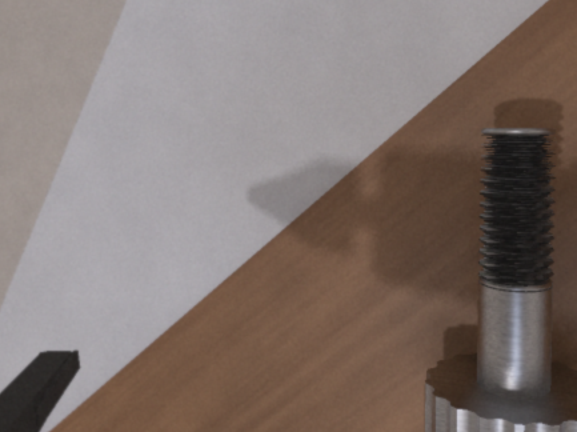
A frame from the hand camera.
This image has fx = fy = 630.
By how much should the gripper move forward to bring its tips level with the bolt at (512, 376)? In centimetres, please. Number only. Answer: 2.9
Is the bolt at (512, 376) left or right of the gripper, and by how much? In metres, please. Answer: 0.046 to the right
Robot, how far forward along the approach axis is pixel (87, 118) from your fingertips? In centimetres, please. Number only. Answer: 12.9
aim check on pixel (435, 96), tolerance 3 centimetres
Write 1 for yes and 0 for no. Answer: 0
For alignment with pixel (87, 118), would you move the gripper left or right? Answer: left
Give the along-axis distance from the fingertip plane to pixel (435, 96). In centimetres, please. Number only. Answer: 8.7
